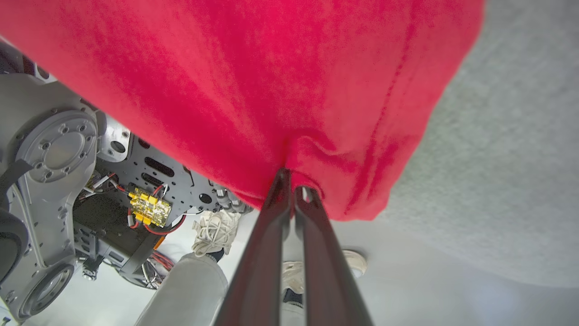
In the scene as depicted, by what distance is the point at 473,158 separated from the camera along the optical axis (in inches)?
4.17

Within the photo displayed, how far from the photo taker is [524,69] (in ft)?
0.244

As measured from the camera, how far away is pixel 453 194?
0.406 ft

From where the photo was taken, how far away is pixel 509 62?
2.92 inches

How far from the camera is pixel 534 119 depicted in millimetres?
84

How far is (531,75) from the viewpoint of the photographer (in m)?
0.075

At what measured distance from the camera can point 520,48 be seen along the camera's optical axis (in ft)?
0.233

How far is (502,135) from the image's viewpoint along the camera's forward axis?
0.306 feet

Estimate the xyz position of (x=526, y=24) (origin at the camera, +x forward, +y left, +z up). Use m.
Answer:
(0.067, -0.078, 0.045)

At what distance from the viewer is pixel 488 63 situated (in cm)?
7.6

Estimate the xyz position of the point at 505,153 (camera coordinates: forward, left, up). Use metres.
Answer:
(0.099, -0.101, 0.003)
